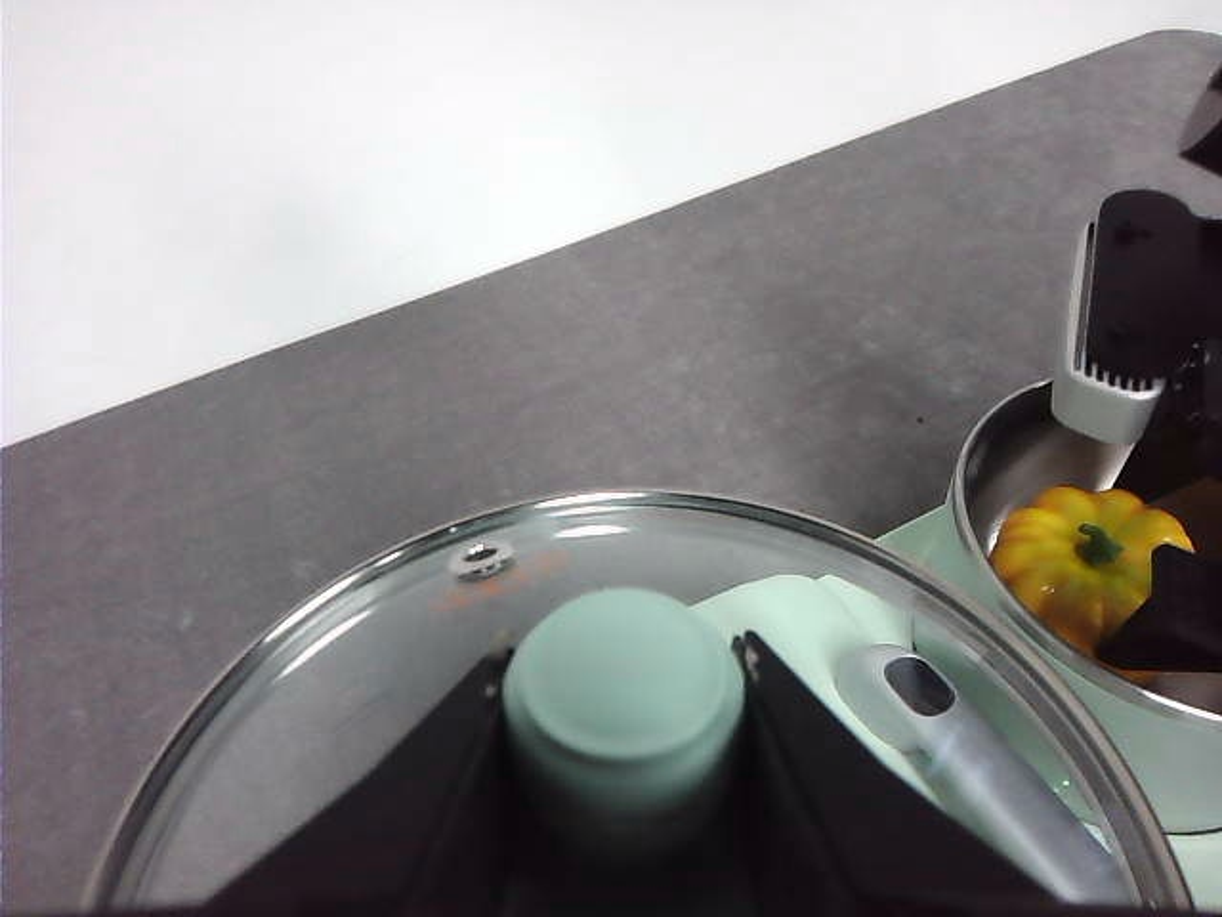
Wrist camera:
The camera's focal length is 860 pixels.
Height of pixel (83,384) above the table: 0.9 in.
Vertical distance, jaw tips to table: 10.9 in.
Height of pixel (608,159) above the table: 2.2 in.
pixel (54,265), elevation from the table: 4.2 in.
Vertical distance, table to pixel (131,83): 7.4 in.
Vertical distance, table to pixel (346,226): 2.8 in.
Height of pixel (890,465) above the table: 0.0 in.
